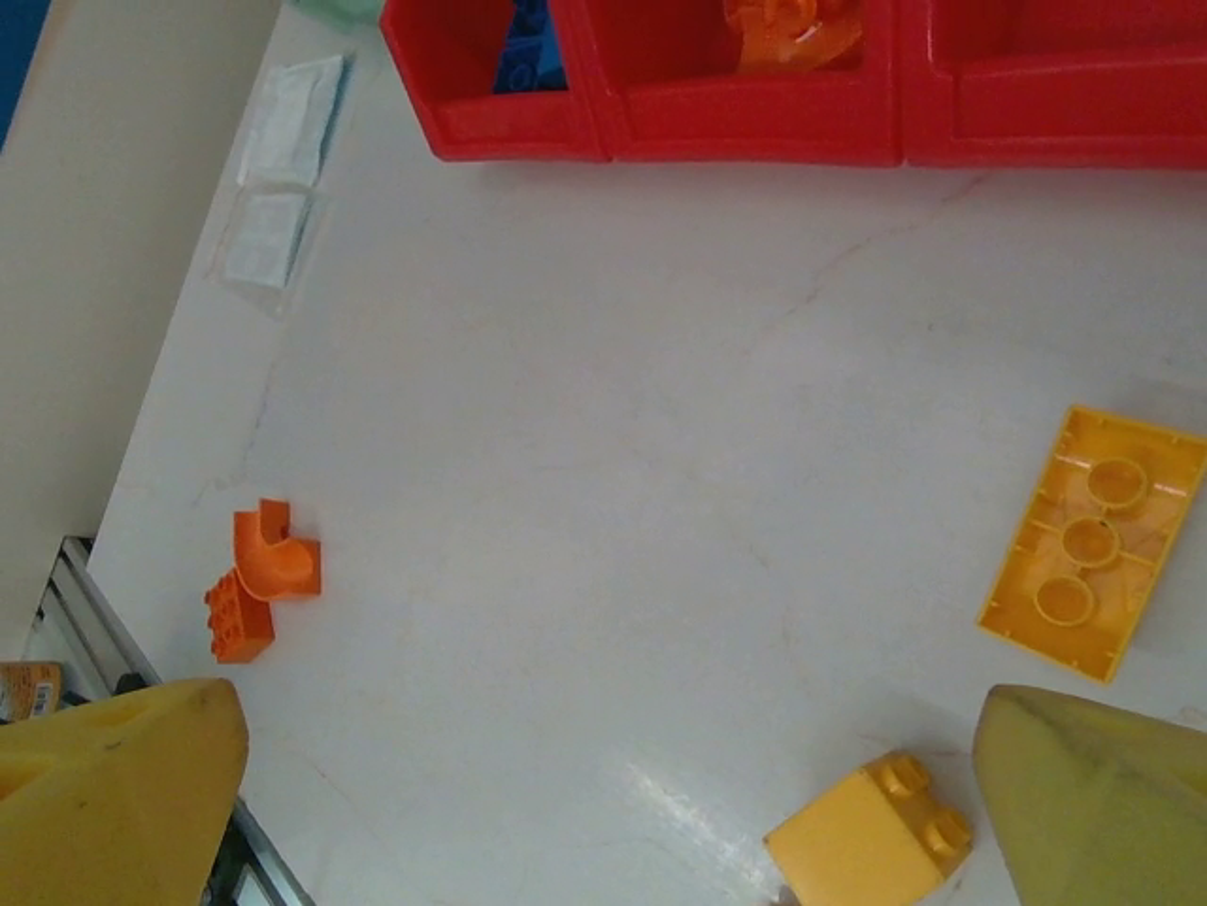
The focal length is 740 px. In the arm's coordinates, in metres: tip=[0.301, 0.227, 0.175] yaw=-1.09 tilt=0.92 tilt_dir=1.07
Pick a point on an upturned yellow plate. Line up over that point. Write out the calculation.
Upturned yellow plate: pixel (1094, 542)
Going straight down, the gripper lands at: (926, 680)
Error right in the picture: about 0.048 m
Error up in the picture: about 0.035 m
Picture right, in the arm's axes = (cos(yaw), sin(yaw)) = (cos(-1.09), sin(-1.09)) = (0.462, -0.887)
Picture up, in the arm's axes = (-sin(yaw), cos(yaw)) = (0.887, 0.462)
Move = error right * picture right + error up * picture up = 0.048 * (0.462, -0.887) + 0.035 * (0.887, 0.462) = (0.053, -0.026) m
New position = tip + move = (0.301, 0.227) + (0.053, -0.026) = (0.354, 0.201) m
Length of the move = sqrt(0.053^2 + (-0.026)^2) = 0.059 m
Lined up already (within 0.02 m)? 0.059 >= 0.02, so no
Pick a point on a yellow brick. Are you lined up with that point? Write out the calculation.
Yellow brick: pixel (872, 827)
Going straight down, the gripper lands at: (926, 680)
Error right in the picture: about -0.010 m
Error up in the picture: about -0.037 m
Picture right, in the arm's axes = (cos(yaw), sin(yaw)) = (cos(-1.09), sin(-1.09)) = (0.462, -0.887)
Picture up, in the arm's axes = (-sin(yaw), cos(yaw)) = (0.887, 0.462)
Move = error right * picture right + error up * picture up = -0.010 * (0.462, -0.887) + (-0.037) * (0.887, 0.462) = (-0.037, -0.008) m
New position = tip + move = (0.301, 0.227) + (-0.037, -0.008) = (0.264, 0.219) m
Length of the move = sqrt((-0.037)^2 + (-0.008)^2) = 0.038 m
Lined up (within 0.02 m)? 0.038 >= 0.02, so no
